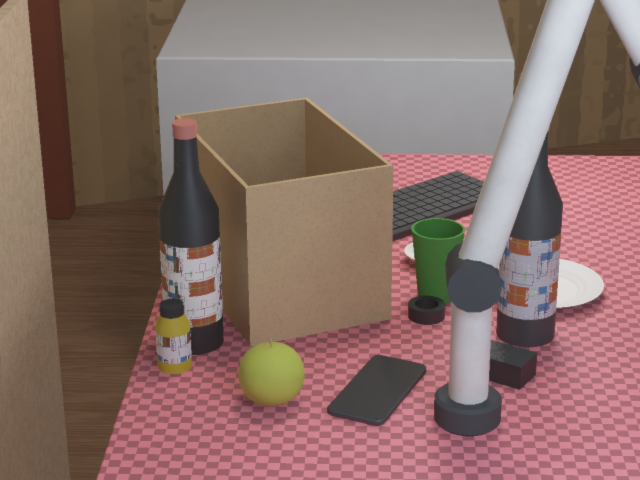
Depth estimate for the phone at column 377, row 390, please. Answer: 1.76 metres
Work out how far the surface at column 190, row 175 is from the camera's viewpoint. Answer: 1.78 metres
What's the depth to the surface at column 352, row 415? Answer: 1.70 metres
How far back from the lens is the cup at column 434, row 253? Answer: 1.95 metres
